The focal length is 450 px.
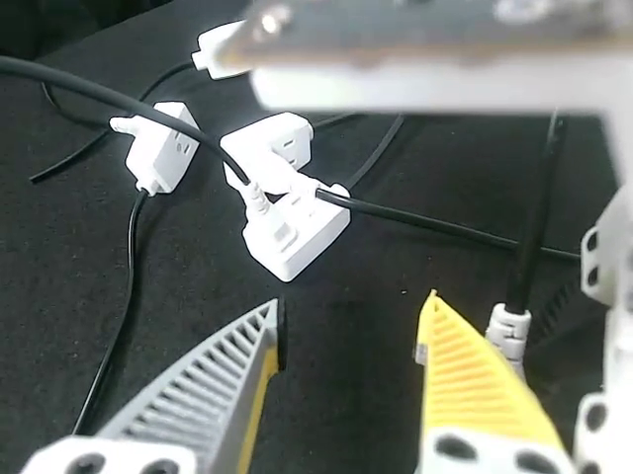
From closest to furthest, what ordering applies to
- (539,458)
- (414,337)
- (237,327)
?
1. (539,458)
2. (237,327)
3. (414,337)

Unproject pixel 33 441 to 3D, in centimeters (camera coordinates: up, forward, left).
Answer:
(-8.9, 19.0, 11.5)

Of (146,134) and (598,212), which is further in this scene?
(146,134)

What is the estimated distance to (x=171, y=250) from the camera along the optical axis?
23.8 centimetres

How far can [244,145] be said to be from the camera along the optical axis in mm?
229

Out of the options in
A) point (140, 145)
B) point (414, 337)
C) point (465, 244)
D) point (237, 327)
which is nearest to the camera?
point (237, 327)

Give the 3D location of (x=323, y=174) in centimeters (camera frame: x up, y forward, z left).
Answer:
(3.3, 25.6, -1.1)

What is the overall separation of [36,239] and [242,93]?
156 mm

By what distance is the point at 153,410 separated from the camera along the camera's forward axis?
84 millimetres

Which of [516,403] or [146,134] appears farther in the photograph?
[146,134]

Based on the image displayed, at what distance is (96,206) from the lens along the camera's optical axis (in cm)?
26.2

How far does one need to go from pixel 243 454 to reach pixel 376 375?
0.359 feet

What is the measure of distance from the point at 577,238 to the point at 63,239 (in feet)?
0.873

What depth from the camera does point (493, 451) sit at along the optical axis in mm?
72

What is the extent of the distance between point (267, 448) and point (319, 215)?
0.103 metres

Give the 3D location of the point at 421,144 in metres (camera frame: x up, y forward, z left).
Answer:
(0.050, 0.260, -0.067)

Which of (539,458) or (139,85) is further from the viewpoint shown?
(139,85)

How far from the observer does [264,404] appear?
187mm

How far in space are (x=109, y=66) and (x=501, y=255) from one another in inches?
12.08

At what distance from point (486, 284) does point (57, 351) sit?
0.202 m

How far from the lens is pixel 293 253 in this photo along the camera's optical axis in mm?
209

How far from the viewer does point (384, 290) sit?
211mm

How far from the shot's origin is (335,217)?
0.219 metres
